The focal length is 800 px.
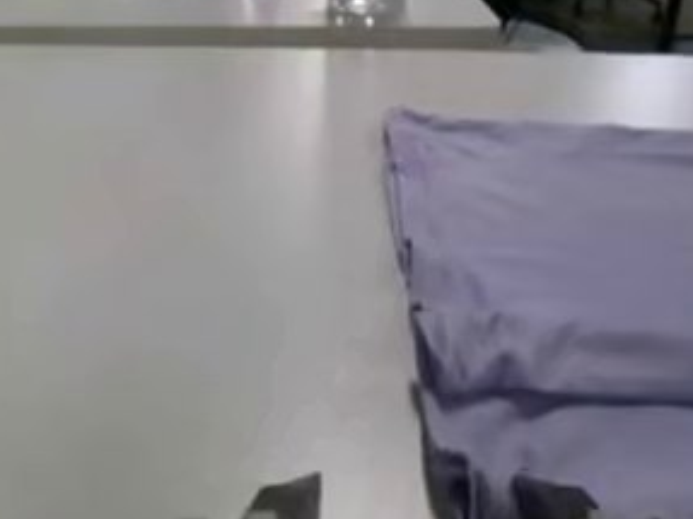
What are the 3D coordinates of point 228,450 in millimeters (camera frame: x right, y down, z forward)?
(-38, 62, 257)

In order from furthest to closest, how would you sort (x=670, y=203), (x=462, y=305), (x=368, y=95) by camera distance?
(x=368, y=95) → (x=670, y=203) → (x=462, y=305)

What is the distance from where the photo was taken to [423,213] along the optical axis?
0.363 meters

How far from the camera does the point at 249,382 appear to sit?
0.284m

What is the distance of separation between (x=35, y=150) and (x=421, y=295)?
245 millimetres

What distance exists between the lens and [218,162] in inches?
16.87

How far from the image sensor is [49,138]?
45.1 centimetres

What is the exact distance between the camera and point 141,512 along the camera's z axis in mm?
236

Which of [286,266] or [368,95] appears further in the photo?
[368,95]

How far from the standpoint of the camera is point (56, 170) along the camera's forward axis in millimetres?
419

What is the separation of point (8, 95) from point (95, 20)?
168 millimetres

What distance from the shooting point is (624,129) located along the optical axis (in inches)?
17.64

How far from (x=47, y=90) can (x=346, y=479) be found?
0.364 meters

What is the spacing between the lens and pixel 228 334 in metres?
0.306

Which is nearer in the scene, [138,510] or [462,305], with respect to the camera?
[138,510]

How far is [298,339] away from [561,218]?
141 millimetres

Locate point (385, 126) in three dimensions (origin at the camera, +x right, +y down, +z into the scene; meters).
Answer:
(0.022, -0.074, 0.450)

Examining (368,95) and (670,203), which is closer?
(670,203)

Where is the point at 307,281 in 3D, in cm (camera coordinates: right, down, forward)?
(-1.6, 1.0, 33.6)

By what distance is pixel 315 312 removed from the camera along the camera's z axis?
1.044ft

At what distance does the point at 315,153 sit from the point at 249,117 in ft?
0.203

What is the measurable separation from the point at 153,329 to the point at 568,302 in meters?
0.162

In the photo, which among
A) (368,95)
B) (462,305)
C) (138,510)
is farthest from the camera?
(368,95)
